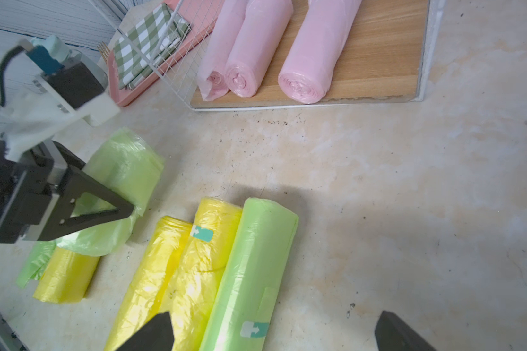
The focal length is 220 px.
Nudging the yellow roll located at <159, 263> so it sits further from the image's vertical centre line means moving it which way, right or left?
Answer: Left.
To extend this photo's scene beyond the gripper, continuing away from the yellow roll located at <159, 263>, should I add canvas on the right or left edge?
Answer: Right.
